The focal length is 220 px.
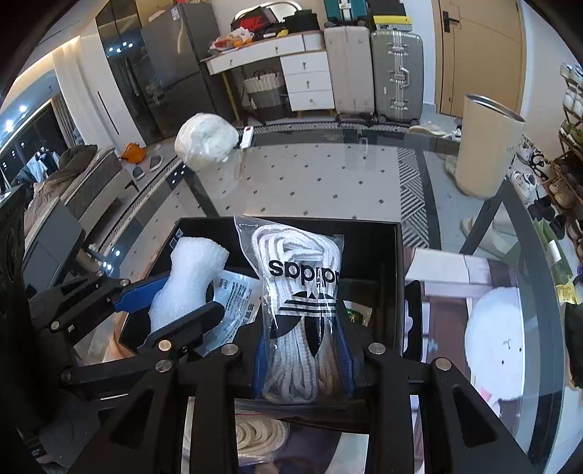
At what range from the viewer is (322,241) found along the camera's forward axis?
0.124 metres

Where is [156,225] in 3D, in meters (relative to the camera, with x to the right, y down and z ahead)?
(-0.261, -0.048, 0.338)

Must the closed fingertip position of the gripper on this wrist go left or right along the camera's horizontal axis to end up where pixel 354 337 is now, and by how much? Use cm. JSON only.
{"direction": "right", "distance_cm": 2.1}

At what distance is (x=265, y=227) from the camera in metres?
0.121

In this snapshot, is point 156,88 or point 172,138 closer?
point 156,88

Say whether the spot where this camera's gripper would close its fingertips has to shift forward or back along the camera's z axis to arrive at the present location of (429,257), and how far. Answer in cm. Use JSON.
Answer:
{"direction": "forward", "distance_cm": 6.2}

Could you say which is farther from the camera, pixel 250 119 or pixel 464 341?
pixel 250 119

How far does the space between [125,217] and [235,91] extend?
1.453 m

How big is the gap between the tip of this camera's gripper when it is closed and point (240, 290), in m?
0.052

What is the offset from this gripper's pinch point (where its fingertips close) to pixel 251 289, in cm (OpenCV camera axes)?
(-3.7, -1.0, 2.7)

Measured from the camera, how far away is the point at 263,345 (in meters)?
0.088

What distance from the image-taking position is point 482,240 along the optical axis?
7.50 inches

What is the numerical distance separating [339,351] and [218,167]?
392 mm

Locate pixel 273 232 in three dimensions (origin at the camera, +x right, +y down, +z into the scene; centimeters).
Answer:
(-1.6, -1.1, 11.9)

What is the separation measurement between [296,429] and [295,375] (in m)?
0.077

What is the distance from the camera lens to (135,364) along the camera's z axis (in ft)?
0.209

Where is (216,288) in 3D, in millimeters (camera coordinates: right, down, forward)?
(-60, 25, 147)

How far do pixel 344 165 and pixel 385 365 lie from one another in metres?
0.302

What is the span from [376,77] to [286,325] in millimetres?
1625

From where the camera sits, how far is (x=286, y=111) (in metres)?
1.559

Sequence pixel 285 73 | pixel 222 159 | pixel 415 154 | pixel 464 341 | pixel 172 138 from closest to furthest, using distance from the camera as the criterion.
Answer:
pixel 464 341, pixel 415 154, pixel 222 159, pixel 285 73, pixel 172 138

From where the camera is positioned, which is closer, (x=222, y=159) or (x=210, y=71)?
(x=222, y=159)

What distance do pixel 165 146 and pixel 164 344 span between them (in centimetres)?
267.3

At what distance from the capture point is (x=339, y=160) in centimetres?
32.5

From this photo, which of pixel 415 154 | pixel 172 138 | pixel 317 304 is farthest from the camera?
pixel 172 138

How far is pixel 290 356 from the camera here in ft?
0.308

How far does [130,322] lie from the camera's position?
121 millimetres
